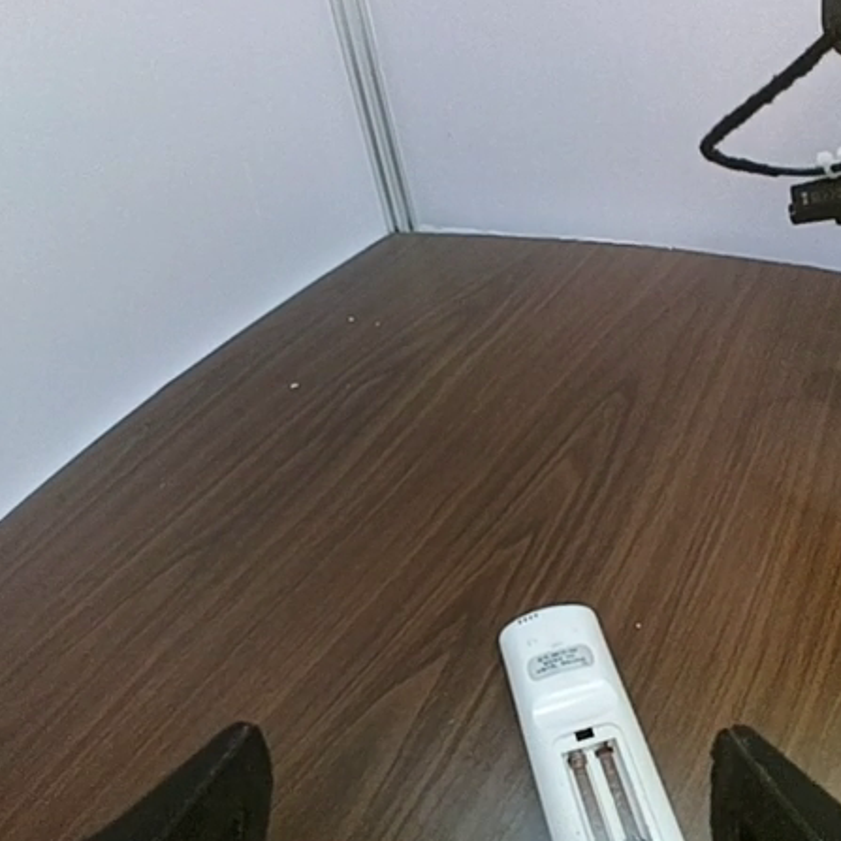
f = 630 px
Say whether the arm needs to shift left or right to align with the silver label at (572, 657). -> Pretty sure it's right.
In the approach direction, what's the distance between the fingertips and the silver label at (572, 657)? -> About 12.8cm along the axis.
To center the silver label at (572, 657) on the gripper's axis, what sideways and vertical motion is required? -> Move the gripper 3.5cm to the right and 10.0cm down.
